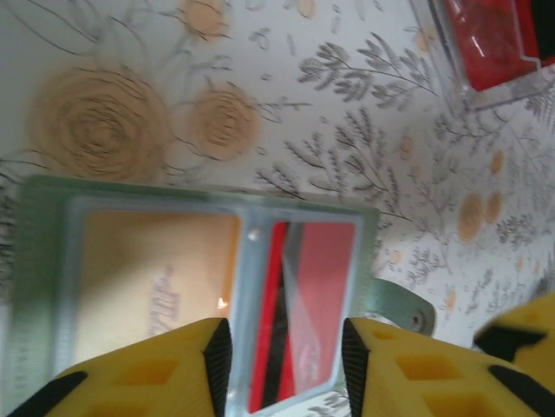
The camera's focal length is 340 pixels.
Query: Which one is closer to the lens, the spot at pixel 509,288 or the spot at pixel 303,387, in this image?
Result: the spot at pixel 303,387
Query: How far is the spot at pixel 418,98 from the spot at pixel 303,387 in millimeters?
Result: 175 mm
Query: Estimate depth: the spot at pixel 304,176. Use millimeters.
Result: 158 mm
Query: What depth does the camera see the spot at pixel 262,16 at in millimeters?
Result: 133 mm
